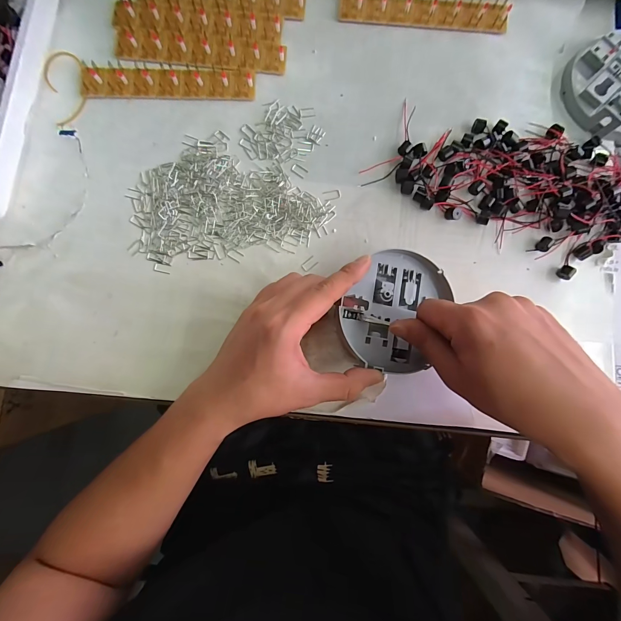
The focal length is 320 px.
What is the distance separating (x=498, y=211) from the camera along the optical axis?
0.983 ft

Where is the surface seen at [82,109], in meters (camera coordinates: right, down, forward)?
(-0.221, -0.195, 0.309)

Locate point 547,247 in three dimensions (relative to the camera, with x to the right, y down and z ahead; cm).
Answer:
(21.8, -5.8, 29.2)

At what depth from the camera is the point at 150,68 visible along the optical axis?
30.7cm

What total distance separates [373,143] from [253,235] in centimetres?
14.8

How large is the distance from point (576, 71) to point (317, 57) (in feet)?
0.818

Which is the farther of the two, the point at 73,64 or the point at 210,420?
the point at 73,64

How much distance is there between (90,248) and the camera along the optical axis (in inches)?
11.62

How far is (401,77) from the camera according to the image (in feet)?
1.049

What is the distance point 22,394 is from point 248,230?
662 mm

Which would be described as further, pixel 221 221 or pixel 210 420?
pixel 221 221

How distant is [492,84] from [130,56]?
35.5cm

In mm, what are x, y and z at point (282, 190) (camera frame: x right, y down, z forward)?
(-27, -114, 301)

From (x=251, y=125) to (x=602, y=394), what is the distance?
344mm

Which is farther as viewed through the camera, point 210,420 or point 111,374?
point 111,374

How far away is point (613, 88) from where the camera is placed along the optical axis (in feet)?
0.967

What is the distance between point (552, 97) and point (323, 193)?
24.8 cm

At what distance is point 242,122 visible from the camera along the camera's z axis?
310 millimetres

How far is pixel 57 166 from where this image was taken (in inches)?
11.73

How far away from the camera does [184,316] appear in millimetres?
291

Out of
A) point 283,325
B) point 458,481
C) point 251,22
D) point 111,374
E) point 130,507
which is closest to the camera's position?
point 283,325

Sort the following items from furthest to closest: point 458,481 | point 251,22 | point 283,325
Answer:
1. point 458,481
2. point 251,22
3. point 283,325

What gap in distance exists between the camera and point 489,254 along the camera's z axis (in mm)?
301
